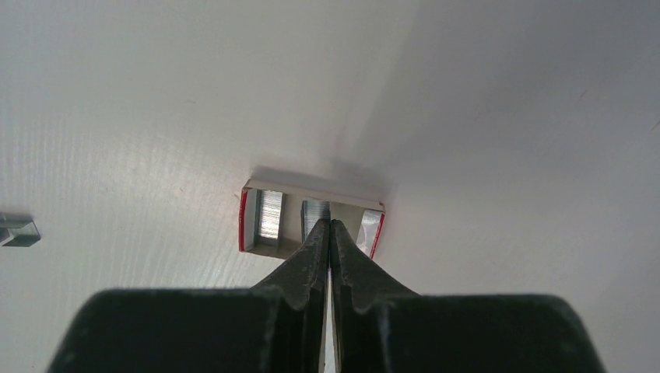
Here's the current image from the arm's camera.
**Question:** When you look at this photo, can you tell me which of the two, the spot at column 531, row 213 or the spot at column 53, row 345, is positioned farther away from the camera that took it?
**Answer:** the spot at column 53, row 345

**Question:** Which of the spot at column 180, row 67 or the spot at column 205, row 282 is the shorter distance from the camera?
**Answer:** the spot at column 180, row 67

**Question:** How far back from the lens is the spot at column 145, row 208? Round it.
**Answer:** 0.18 m

